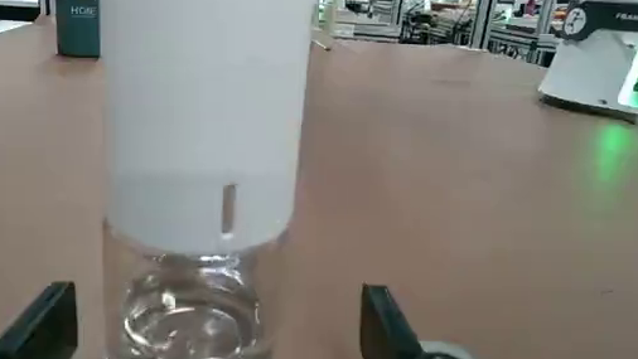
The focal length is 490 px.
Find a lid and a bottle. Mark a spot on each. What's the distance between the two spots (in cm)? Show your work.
Lid: pixel (209, 35), depth ≈ 12.1 cm
Bottle: pixel (191, 339), depth ≈ 15.0 cm
Offset in the image plane ≈ 8.8 cm
Depth offset = 15.0 - 12.1 = 2.9 cm
Total distance = sqrt(offset in the image plane^2 + depth offset^2) = sqrt(8.8^2 + 2.9^2) = 9.3 cm
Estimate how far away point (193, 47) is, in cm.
12.2
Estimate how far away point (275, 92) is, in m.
0.131
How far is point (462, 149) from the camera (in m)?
0.479
